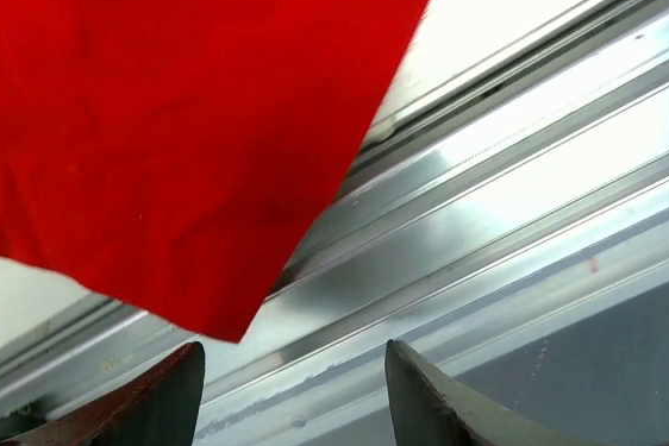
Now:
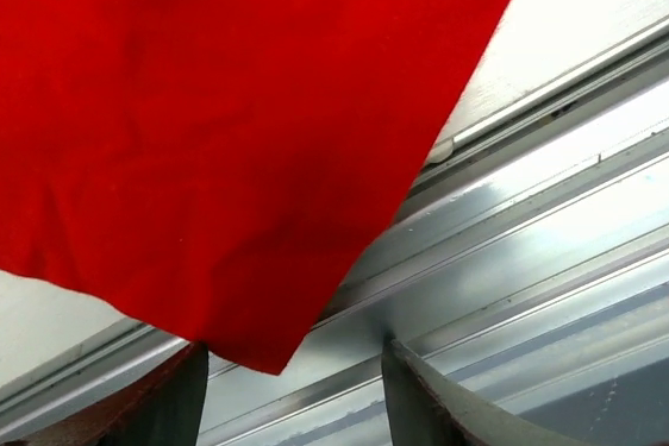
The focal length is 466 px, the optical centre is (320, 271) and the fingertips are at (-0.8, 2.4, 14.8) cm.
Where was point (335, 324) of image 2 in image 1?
[290, 293]
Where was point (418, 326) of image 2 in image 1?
[369, 293]
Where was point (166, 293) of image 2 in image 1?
[129, 267]
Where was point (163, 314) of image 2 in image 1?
[126, 289]
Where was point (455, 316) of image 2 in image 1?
[403, 283]
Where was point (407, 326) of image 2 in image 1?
[359, 294]
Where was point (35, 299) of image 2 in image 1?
[0, 277]
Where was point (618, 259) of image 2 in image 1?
[545, 228]
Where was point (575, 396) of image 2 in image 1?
[512, 354]
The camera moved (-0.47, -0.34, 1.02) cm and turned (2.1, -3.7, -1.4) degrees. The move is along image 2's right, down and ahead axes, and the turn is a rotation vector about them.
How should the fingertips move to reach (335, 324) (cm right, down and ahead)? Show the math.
Match in image 1: (290, 293)
Lens distortion: small
Without the rotation = (290, 293) rotated by (-2.1, 3.7, 1.4) degrees = (319, 310)
Disparity in x = 319 - 335 = -16 px
Pixels from centre = 319 - 320 = -1 px
Depth = (focal length · move right - pixels from centre · move ahead) / disparity = (466 · (-0.47) - (-1) · 1.02) / (-16) = (-219.02 - (-1.02)) / (-16) = -218 / (-16) = 13.6 cm
Right of the camera = (x - centre x) · depth / focal length = (335 - 320) · 13.6 / 466 = 0.4 cm
Down from the camera = (y - centre y) · depth / focal length = (324 - 271) · 13.6 / 466 = 1.5 cm
Offset = (right, down, depth) - fingertips = (0.4, 1.5, 13.6) - (-0.8, 2.4, 14.8) = (1.2, -0.9, -1.2) cm
Would the fingertips close on that exact spot? maybe
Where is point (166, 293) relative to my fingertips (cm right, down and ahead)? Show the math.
Match in image 1: (129, 267)
Lens distortion: small
Without the rotation = (129, 267) rotated by (-2.1, 3.7, 1.4) degrees = (163, 280)
Disparity in y = 280 - 293 = -13 px
Pixels from centre = 280 - 271 = 9 px
Depth = (focal length · move down - pixels from centre · move ahead) / disparity = (466 · (-0.34) - 9 · 1.02) / (-13) = (-158.44 - 9.18) / (-13) = -167.62 / (-13) = 12.9 cm
Right of the camera = (x - centre x) · depth / focal length = (166 - 320) · 12.9 / 466 = -4.3 cm
Down from the camera = (y - centre y) · depth / focal length = (293 - 271) · 12.9 / 466 = 0.6 cm
Offset = (right, down, depth) - fingertips = (-4.3, 0.6, 12.9) - (-0.8, 2.4, 14.8) = (-3.5, -1.8, -1.9) cm
Would the fingertips close on that exact spot? no
